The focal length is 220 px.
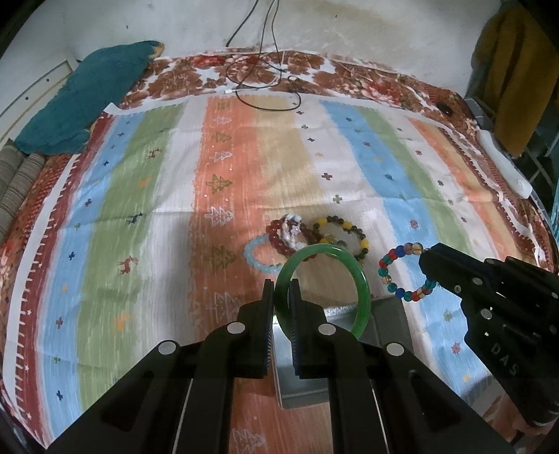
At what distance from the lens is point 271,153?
15.85 inches

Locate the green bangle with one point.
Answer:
(361,284)

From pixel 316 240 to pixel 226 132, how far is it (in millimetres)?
297

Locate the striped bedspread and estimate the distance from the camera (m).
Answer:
[132, 197], 0.313 m

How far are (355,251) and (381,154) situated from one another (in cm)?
28.1

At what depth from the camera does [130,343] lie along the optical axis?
19.2cm

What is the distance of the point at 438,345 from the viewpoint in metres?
0.22

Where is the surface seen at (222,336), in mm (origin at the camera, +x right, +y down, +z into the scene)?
(-20, 39, 70)

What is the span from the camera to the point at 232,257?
27.7 centimetres

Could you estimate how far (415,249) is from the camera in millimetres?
152

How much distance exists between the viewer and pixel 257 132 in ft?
1.43

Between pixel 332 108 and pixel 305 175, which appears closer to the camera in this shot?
pixel 305 175

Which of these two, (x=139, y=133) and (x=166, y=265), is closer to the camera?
(x=166, y=265)

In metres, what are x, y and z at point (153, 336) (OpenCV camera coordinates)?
(-0.147, 0.126, 0.203)

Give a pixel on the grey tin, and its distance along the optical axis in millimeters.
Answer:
(305, 388), 196 millimeters

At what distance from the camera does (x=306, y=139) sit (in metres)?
0.44

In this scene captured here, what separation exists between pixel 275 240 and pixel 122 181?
307 mm

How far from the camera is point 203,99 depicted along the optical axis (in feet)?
1.66

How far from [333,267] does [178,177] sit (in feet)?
0.94

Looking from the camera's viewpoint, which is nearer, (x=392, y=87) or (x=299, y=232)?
(x=299, y=232)

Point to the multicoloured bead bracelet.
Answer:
[388,260]
